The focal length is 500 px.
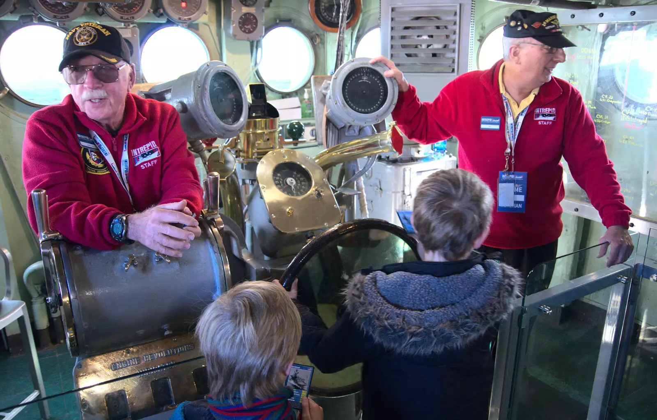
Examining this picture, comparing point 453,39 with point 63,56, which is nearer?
point 63,56

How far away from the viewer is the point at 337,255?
1665mm

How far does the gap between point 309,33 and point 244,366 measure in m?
4.33

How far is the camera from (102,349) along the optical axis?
145cm

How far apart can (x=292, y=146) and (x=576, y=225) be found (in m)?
2.47

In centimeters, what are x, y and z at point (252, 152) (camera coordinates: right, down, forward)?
(-40, -31, 266)

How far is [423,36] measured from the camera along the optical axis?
317 centimetres

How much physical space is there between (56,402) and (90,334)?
1.26 ft

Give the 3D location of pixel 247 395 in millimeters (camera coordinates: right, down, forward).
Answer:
(-168, 385, 1042)

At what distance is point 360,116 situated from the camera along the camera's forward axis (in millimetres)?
2258

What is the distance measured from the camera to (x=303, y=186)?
2.27 m

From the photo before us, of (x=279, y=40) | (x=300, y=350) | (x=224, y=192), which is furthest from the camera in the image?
(x=279, y=40)

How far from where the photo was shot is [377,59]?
7.11ft

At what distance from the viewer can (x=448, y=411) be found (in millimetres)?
1224

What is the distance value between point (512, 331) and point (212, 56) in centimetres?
371

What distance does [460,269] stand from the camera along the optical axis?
1.19 m

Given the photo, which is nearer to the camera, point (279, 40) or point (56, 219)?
point (56, 219)

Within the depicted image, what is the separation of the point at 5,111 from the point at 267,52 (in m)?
2.28

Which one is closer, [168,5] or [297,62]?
[168,5]

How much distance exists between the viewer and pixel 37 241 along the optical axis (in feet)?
11.8

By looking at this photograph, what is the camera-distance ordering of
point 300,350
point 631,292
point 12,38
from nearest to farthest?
point 300,350 < point 631,292 < point 12,38

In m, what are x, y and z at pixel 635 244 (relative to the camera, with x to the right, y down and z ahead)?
(1.06, 0.12, 1.74)

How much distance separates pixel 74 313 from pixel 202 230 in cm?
43
